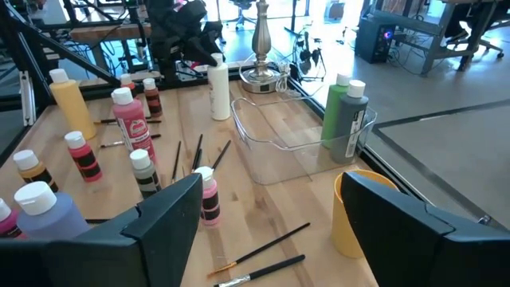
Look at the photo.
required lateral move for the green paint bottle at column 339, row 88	Right
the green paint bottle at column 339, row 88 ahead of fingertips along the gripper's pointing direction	397 mm
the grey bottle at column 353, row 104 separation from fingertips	385 mm
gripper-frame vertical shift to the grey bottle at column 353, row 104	40 mm down
